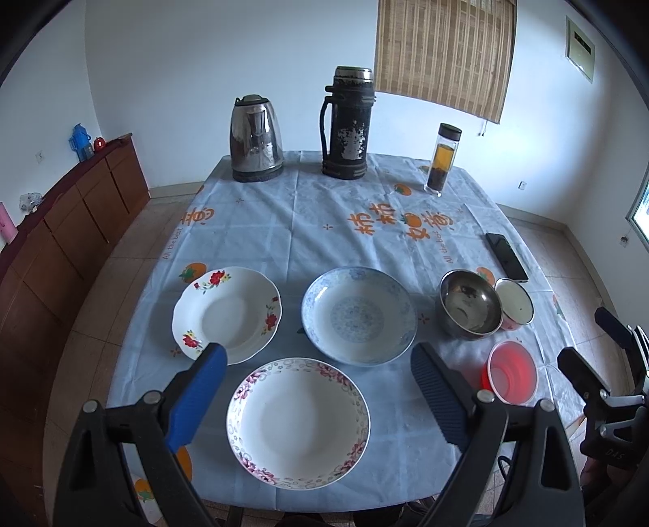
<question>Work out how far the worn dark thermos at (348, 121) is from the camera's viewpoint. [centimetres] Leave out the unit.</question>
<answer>55</answer>
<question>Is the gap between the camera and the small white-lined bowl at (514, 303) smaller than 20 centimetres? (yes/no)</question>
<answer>No</answer>
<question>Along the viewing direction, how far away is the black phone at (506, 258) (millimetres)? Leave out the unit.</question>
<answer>488</answer>
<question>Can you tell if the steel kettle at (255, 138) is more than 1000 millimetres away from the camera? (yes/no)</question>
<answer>No</answer>
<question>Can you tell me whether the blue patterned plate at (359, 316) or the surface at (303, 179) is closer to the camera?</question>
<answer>blue patterned plate at (359, 316)</answer>
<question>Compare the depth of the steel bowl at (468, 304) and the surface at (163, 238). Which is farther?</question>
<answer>surface at (163, 238)</answer>
